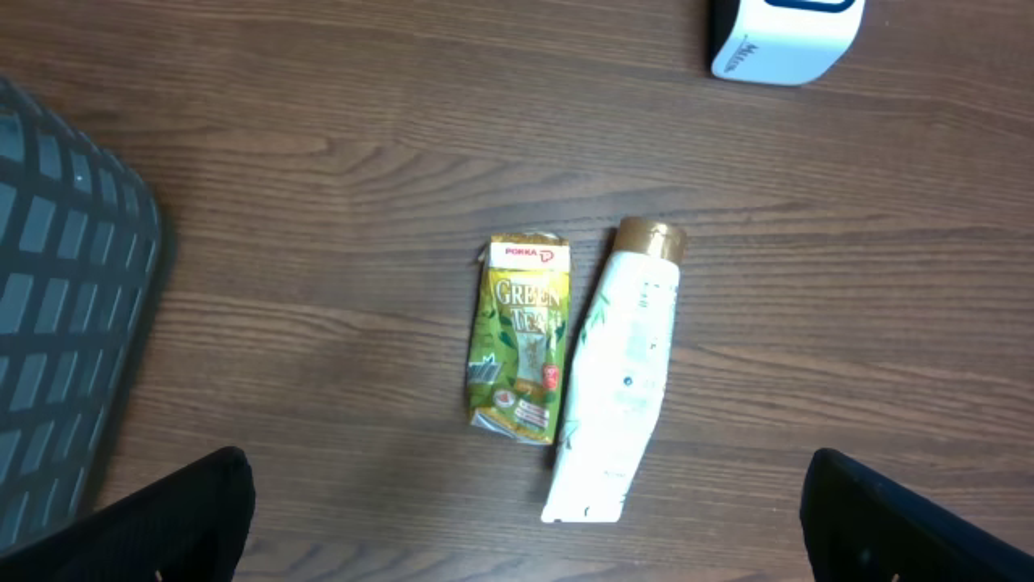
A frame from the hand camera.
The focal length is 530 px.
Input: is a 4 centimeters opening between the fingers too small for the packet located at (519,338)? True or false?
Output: true
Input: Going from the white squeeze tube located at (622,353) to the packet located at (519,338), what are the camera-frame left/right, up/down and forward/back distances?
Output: left 6.9 centimeters, then up 1.1 centimeters, then back 1.1 centimeters
